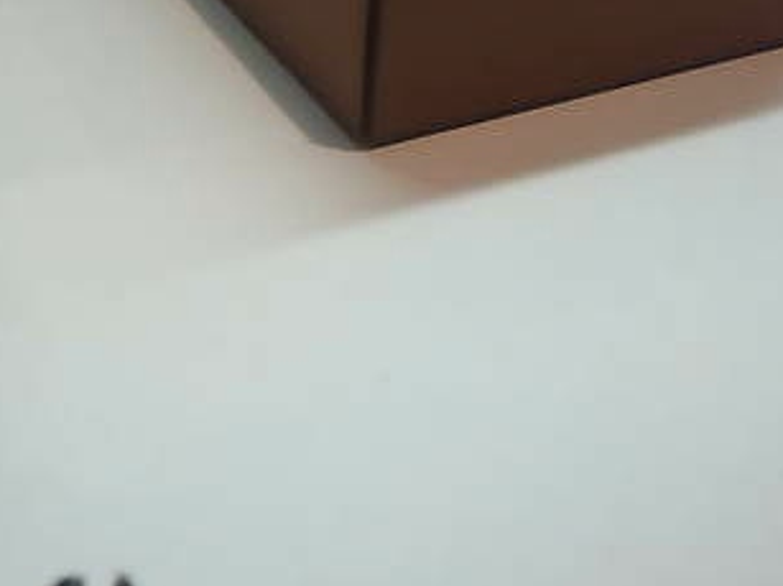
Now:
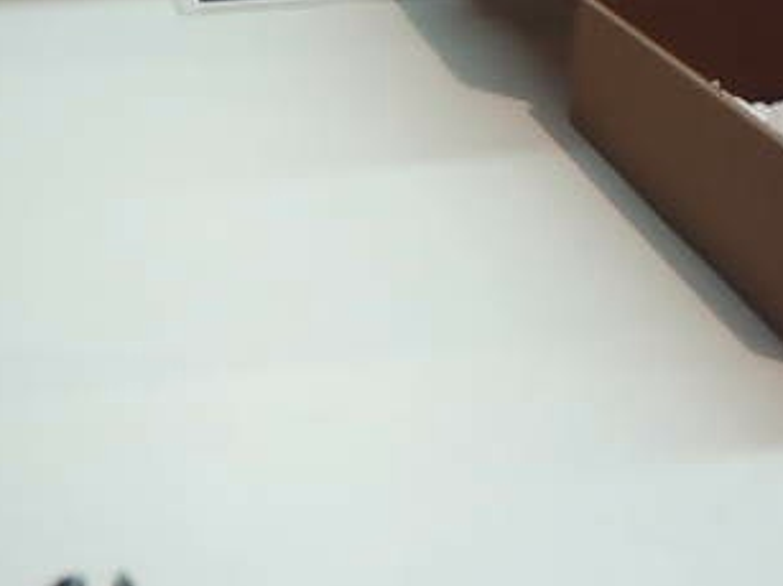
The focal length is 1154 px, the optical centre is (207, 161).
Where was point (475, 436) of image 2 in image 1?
[36, 265]
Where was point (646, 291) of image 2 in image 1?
[221, 97]
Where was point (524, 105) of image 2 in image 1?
out of view
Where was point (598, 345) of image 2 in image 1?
[169, 155]
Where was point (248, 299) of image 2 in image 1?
out of view
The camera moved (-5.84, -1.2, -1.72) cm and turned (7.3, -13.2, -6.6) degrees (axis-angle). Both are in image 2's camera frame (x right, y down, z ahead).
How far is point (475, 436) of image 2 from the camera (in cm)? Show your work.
Match in image 1: (36, 265)
Lens distortion: small
With the camera's turn undone = (36, 265) rotated by (-7.3, 13.2, 6.6) degrees = (283, 409)
Disparity in x = 283 − 475 = -192 px
Pixels from centre = 283 − 207 = 76 px
Depth = (focal length × move right − pixels from centre × move ahead) ÷ disparity = (1154 × (-5.84) − 76 × (-1.72)) ÷ (-192) = (-6739.36 − (-130.72)) ÷ (-192) = -6608.64 ÷ (-192) = 34.4 cm
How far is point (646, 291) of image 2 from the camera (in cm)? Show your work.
Match in image 1: (221, 97)
Lens distortion: small
With the camera's turn undone = (221, 97) rotated by (-7.3, 13.2, 6.6) degrees = (491, 263)
Disparity in x = 491 − 646 = -155 px
Pixels from centre = 491 − 207 = 284 px
Depth = (focal length × move right − pixels from centre × move ahead) ÷ disparity = (1154 × (-5.84) − 284 × (-1.72)) ÷ (-155) = (-6739.36 − (-488.48)) ÷ (-155) = -6250.88 ÷ (-155) = 40.3 cm
